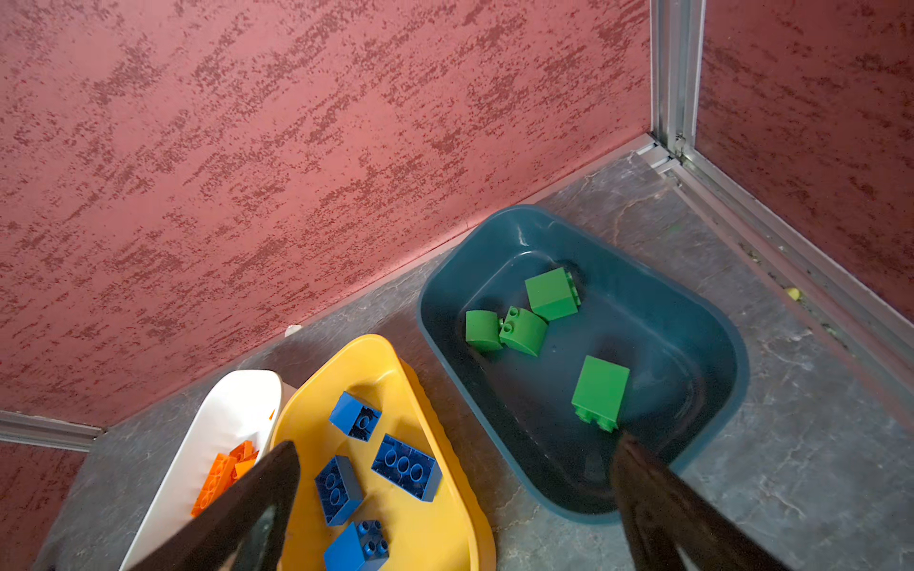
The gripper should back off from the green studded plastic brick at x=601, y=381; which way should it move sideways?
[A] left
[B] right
A

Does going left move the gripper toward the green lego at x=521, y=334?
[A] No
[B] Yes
A

